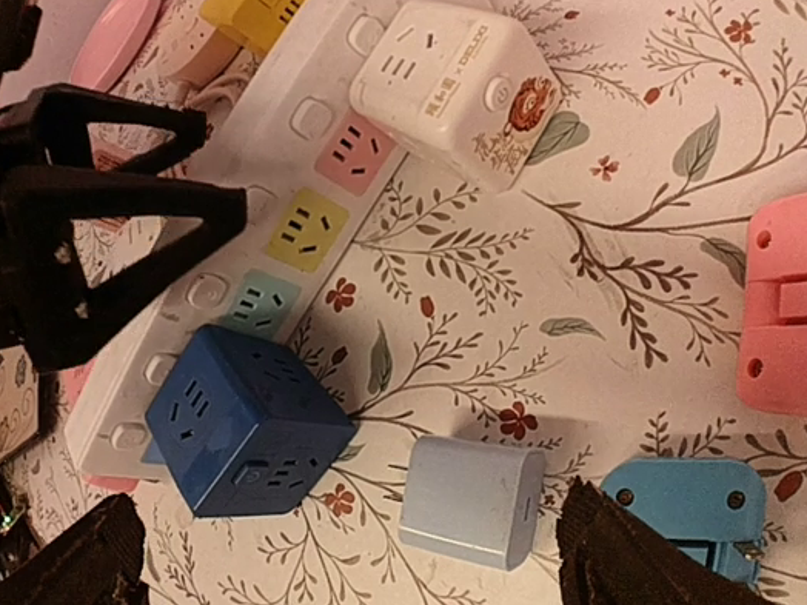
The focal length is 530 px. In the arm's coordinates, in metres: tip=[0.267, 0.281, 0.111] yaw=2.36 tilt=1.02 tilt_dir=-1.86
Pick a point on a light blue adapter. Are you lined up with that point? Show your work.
Light blue adapter: pixel (473, 501)
Spot straight below the gripper: (500, 497)
Offset right in the image ≈ -0.009 m
Offset up in the image ≈ -0.001 m
Image right, in the arm's axes = (cos(yaw), sin(yaw)) = (cos(2.36), sin(2.36)) = (-0.710, 0.704)
Image up, in the arm's axes = (-sin(yaw), cos(yaw)) = (-0.704, -0.710)
Move = offset right × image right + offset up × image up = -0.009 × (-0.710, 0.704) + (-0.001) × (-0.704, -0.710) = (0.007, -0.006) m
Goal = tip + move = (0.267, 0.281) + (0.007, -0.006) = (0.274, 0.275) m
Length of the move = √(0.007² + (-0.006)²) = 0.009 m
Lined up (within 0.02 m)? 0.009 < 0.02, so yes
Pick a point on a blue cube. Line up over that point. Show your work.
Blue cube: pixel (247, 419)
Spot straight below the gripper: (500, 497)
Offset right in the image ≈ -0.080 m
Offset up in the image ≈ 0.031 m
Image right, in the arm's axes = (cos(yaw), sin(yaw)) = (cos(2.36), sin(2.36)) = (-0.710, 0.704)
Image up, in the arm's axes = (-sin(yaw), cos(yaw)) = (-0.704, -0.710)
Move = offset right × image right + offset up × image up = -0.080 × (-0.710, 0.704) + 0.031 × (-0.704, -0.710) = (0.035, -0.078) m
Goal = tip + move = (0.267, 0.281) + (0.035, -0.078) = (0.302, 0.203) m
Length of the move = √(0.035² + (-0.078)²) = 0.085 m
Lined up before moving (within 0.02 m)? 0.085 ≥ 0.02, so no
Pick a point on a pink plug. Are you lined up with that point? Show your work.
Pink plug: pixel (789, 299)
Spot straight below the gripper: (500, 497)
Offset right in the image ≈ 0.099 m
Offset up in the image ≈ 0.042 m
Image right, in the arm's axes = (cos(yaw), sin(yaw)) = (cos(2.36), sin(2.36)) = (-0.710, 0.704)
Image up, in the arm's axes = (-sin(yaw), cos(yaw)) = (-0.704, -0.710)
Move = offset right × image right + offset up × image up = 0.099 × (-0.710, 0.704) + 0.042 × (-0.704, -0.710) = (-0.100, 0.040) m
Goal = tip + move = (0.267, 0.281) + (-0.100, 0.040) = (0.167, 0.321) m
Length of the move = √((-0.100)² + 0.040²) = 0.108 m
Lined up (within 0.02 m)? 0.108 ≥ 0.02, so no
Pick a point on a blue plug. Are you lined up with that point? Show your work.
Blue plug: pixel (689, 507)
Spot straight below the gripper: (500, 497)
Offset right in the image ≈ 0.058 m
Offset up in the image ≈ -0.012 m
Image right, in the arm's axes = (cos(yaw), sin(yaw)) = (cos(2.36), sin(2.36)) = (-0.710, 0.704)
Image up, in the arm's axes = (-sin(yaw), cos(yaw)) = (-0.704, -0.710)
Move = offset right × image right + offset up × image up = 0.058 × (-0.710, 0.704) + (-0.012) × (-0.704, -0.710) = (-0.033, 0.049) m
Goal = tip + move = (0.267, 0.281) + (-0.033, 0.049) = (0.234, 0.330) m
Length of the move = √((-0.033)² + 0.049²) = 0.059 m
Lined up (within 0.02 m)? 0.059 ≥ 0.02, so no
